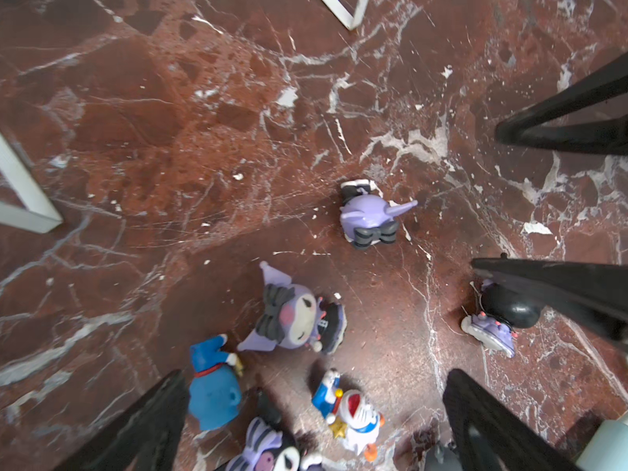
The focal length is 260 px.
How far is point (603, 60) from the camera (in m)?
0.289
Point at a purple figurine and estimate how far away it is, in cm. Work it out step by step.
Location: (368, 214)
Edge pixels: (355, 247), (378, 195)
Size in pixels = √((378 − 355)² + (247 − 195)²) = 57 px
Actual size ≈ 3.7 cm
Depth = focal length × actual size / size in pixels = 260 × 3.7 / 57 = 16.9 cm
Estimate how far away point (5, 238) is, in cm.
17.5
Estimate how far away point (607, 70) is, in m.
0.124
